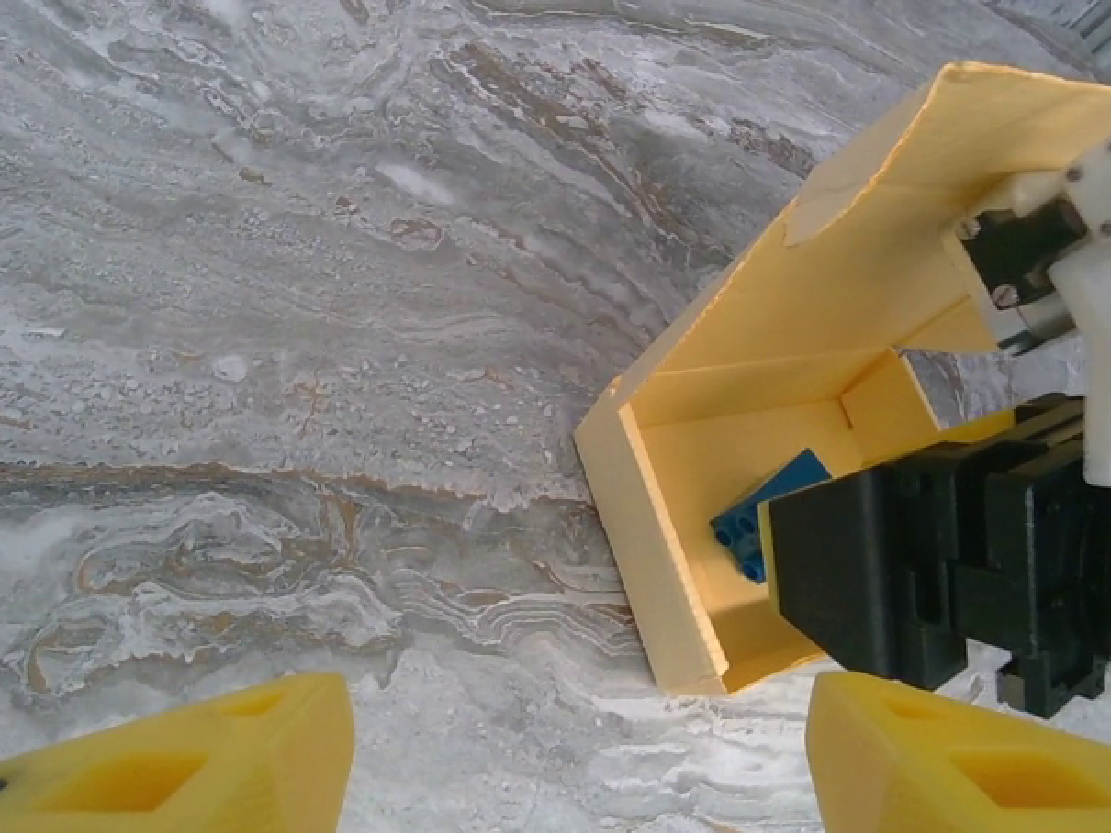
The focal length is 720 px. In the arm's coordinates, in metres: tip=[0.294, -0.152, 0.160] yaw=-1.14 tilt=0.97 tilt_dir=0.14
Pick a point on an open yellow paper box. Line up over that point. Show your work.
Open yellow paper box: at (707, 432)
Spot straight below the gripper: (390, 764)
Error right in the picture ≈ 0.118 m
Error up in the picture ≈ 0.133 m
Picture right, in the arm's axes = (cos(yaw), sin(yaw)) = (cos(-1.14), sin(-1.14)) = (0.418, -0.909)
Picture up, in the arm's axes = (-sin(yaw), cos(yaw)) = (0.909, 0.418)
Move = error right * picture right + error up * picture up = 0.118 * (0.418, -0.909) + 0.133 * (0.909, 0.418) = (0.170, -0.052) m
Goal = tip + move = (0.294, -0.152) + (0.170, -0.052) = (0.464, -0.204) m
Distance to move = sqrt(0.170^2 + (-0.052)^2) = 0.178 m
Lined up already (within 0.02 m)? 0.178 >= 0.02, so no
